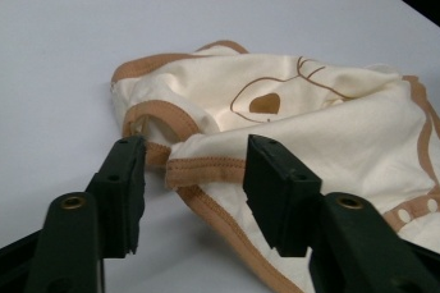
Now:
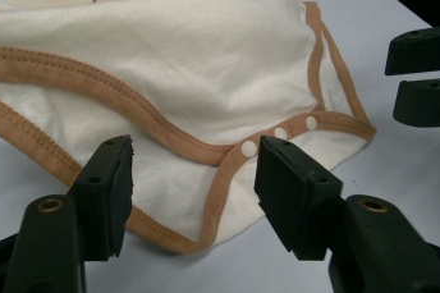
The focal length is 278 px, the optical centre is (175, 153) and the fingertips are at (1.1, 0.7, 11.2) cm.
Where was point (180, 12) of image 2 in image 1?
[341, 122]
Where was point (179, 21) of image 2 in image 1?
[340, 129]
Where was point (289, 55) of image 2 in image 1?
[404, 137]
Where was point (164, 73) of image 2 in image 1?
[321, 170]
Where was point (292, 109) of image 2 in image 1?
[412, 190]
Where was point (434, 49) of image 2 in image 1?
out of view
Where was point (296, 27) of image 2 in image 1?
[413, 113]
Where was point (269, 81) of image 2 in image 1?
[389, 163]
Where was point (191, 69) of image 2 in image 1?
[340, 165]
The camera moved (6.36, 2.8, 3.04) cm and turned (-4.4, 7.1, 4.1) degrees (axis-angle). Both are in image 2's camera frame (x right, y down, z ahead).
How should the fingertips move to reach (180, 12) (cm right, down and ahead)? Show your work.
Same point in image 1: (341, 122)
Lens distortion: small
Corrected for the turn = (341, 122) rotated by (4.4, -7.1, -4.1) degrees = (296, 93)
Disparity in x = 296 - 180 = 116 px
Pixels from centre = 296 - 175 = 121 px
Depth = (focal length * move right - pixels from centre * move ahead) / disparity = (278 * 6.36 - 121 * 3.04) / 116 = (1768.08 - 367.84) / 116 = 1400.24 / 116 = 12.1 cm
Right of the camera = (x - centre x) * depth / focal length = (180 - 175) * 12.1 / 278 = 0.2 cm
Down from the camera = (y - centre y) * depth / focal length = (12 - 153) * 12.1 / 278 = -6.1 cm
From the fingertips = (right, down, depth) - fingertips = (0.2, -6.1, 12.1) - (1.1, 0.7, 11.2) = (-0.9, -6.8, 0.9) cm
Between the fingers? no
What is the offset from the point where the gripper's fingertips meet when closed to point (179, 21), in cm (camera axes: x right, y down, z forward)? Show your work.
Same point in image 1: (340, 129)
Lens distortion: small
Corrected for the turn = (340, 129) rotated by (4.4, -7.1, -4.1) degrees = (295, 99)
Disparity in x = 295 - 179 = 116 px
Pixels from centre = 295 - 175 = 120 px
Depth = (focal length * move right - pixels from centre * move ahead) / disparity = (278 * 6.36 - 120 * 3.04) / 116 = (1768.08 - 364.8) / 116 = 1403.28 / 116 = 12.1 cm
Right of the camera = (x - centre x) * depth / focal length = (179 - 175) * 12.1 / 278 = 0.2 cm
Down from the camera = (y - centre y) * depth / focal length = (21 - 153) * 12.1 / 278 = -5.7 cm
From the fingertips = (right, down, depth) - fingertips = (0.2, -5.7, 12.1) - (1.1, 0.7, 11.2) = (-0.9, -6.4, 0.9) cm
Between the fingers? no
